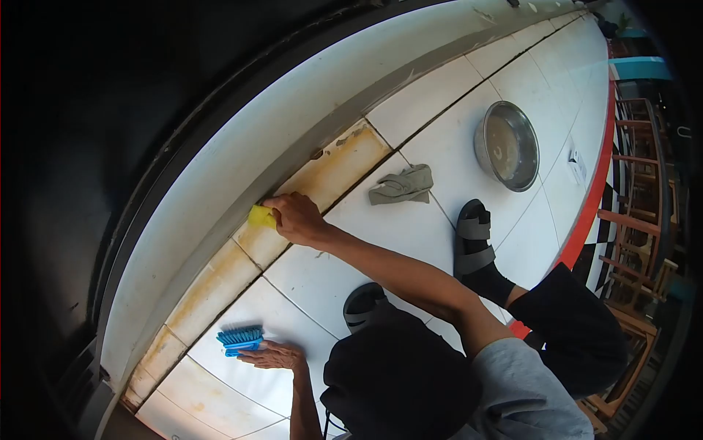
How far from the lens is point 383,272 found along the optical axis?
0.318m

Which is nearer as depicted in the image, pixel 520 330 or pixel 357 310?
pixel 357 310

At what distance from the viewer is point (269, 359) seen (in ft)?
1.480

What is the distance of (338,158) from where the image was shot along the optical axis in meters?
0.466

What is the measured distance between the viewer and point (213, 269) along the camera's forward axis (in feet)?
1.473

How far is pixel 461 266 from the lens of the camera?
0.498 metres

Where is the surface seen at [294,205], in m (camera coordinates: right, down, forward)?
(-0.101, -0.032, 0.351)

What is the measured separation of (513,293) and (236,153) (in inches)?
22.16

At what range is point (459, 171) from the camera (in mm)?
501

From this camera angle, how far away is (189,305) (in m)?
0.449

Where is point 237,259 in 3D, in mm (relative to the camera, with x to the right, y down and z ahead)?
(-274, 76, 461)

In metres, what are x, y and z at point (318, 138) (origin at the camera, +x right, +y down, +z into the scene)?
(-0.082, -0.185, 0.448)

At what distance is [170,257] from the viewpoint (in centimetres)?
23.2

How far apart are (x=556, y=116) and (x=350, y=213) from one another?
3.034 feet

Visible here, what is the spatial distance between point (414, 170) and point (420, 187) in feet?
0.125

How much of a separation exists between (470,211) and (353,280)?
0.298 meters

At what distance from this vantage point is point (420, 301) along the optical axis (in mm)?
318

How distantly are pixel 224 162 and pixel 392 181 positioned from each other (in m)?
0.313

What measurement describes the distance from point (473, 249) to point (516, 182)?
0.225 metres
